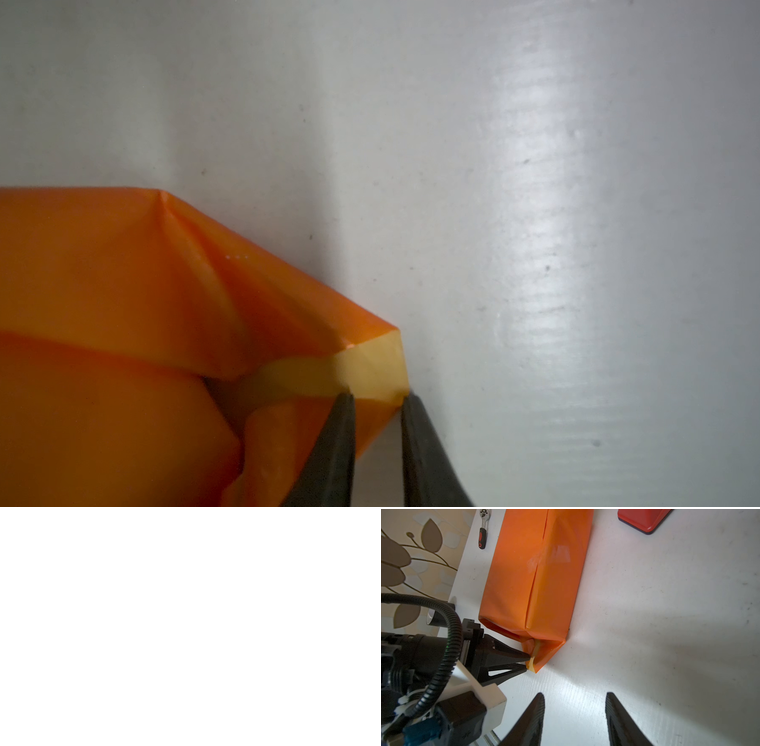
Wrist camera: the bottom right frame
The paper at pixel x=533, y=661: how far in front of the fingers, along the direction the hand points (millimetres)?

113 millimetres

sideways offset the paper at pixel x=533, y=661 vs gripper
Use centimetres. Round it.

left: 7 centimetres

